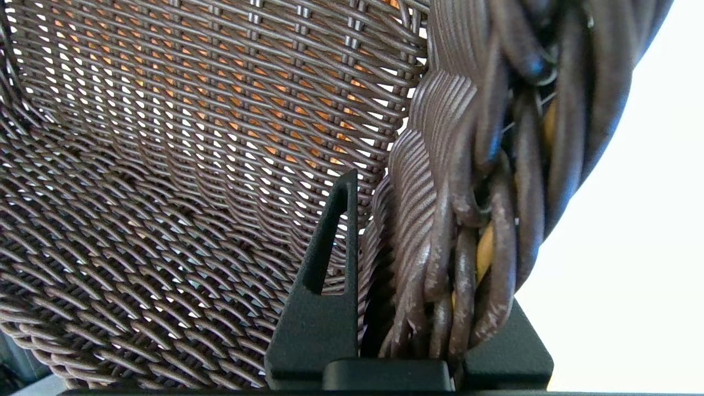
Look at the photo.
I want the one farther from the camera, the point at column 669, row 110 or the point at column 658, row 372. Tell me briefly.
the point at column 658, row 372
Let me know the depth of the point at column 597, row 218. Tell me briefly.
Approximately 0.317 metres.
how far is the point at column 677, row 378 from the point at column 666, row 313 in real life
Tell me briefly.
Around 0.074 metres.
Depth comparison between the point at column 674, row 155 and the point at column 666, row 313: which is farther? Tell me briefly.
I'd go with the point at column 666, row 313.
